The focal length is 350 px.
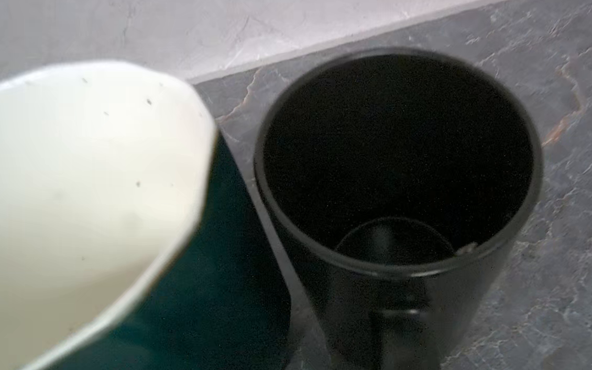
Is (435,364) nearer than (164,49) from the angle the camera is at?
Yes

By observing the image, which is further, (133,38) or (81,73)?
(133,38)

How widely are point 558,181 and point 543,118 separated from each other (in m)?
0.05

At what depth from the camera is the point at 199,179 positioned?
7.9 centimetres

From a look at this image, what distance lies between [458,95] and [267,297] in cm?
9.0

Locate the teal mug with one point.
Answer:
[200,326]

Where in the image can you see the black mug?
(397, 159)

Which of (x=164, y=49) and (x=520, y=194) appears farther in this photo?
(x=164, y=49)

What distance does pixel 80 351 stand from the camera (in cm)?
6.3

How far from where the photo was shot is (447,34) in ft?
0.95

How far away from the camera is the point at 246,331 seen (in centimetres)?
10.2

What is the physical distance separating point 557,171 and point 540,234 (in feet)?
0.15

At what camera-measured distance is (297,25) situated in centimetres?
33.0

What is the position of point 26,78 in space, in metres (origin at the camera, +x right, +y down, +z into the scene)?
(-0.068, -0.025, 0.115)

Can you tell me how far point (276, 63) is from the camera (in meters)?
0.31

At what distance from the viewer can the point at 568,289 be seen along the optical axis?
0.14 metres

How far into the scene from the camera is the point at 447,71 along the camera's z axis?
0.381 ft

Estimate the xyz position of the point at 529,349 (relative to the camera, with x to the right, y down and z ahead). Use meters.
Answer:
(0.105, 0.069, 0.134)
